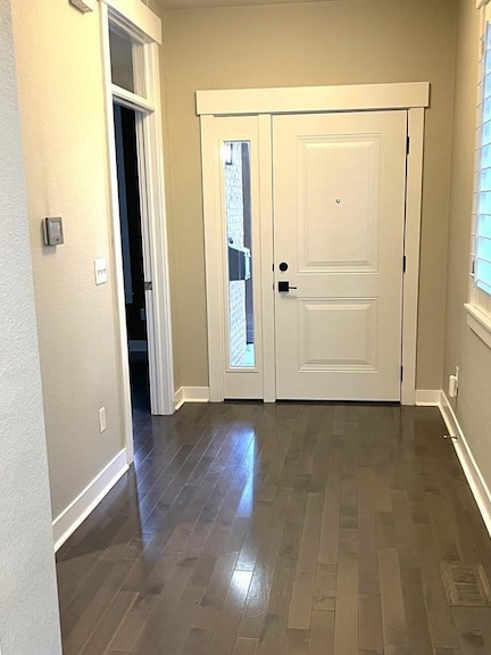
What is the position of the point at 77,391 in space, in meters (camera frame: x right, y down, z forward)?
(-0.78, 0.30, 3.22)

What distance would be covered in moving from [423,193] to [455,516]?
7.75ft

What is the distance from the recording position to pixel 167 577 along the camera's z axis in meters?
2.71

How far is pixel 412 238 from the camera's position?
474 centimetres

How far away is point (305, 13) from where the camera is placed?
15.1ft

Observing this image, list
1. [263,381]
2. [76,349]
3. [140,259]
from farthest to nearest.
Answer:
[140,259] > [263,381] > [76,349]

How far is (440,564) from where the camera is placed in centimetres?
273

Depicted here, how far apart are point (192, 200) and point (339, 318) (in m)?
1.34

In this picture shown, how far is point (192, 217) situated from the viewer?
497 cm

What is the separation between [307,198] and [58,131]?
7.19 ft

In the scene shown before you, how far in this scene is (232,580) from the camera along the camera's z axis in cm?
266

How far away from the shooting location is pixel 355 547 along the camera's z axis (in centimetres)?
289

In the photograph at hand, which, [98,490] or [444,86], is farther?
[444,86]

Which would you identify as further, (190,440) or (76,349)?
(190,440)

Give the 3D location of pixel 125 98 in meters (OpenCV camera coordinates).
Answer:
(-0.69, -1.31, 4.04)

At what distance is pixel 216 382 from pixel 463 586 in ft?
9.28

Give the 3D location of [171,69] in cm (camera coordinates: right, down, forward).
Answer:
(-51, -176, 482)

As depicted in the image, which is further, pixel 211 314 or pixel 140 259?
pixel 140 259

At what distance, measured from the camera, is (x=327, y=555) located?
2.83 m

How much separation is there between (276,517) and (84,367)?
1.15 m

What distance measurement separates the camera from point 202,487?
3.60 metres

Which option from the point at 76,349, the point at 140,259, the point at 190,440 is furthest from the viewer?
the point at 140,259

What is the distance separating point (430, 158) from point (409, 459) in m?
2.06
